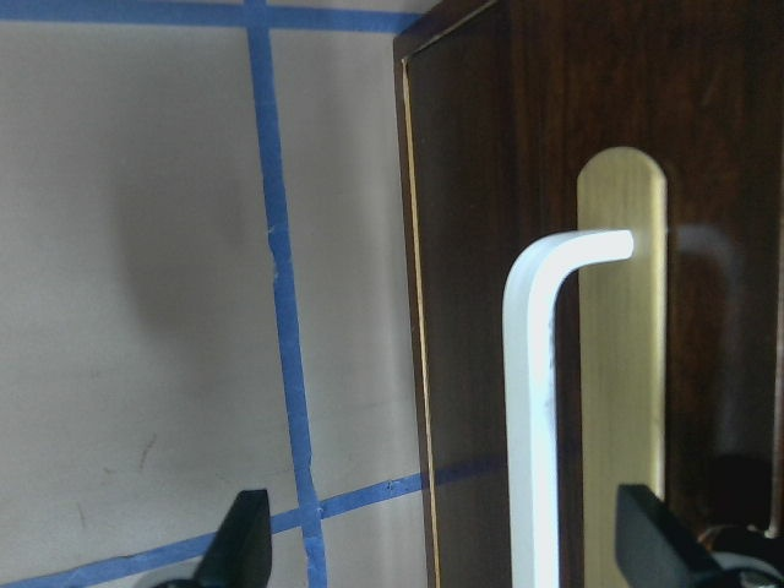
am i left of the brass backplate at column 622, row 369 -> Yes.
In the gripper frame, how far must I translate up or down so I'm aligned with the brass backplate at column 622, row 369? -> Up: 3.8 cm.
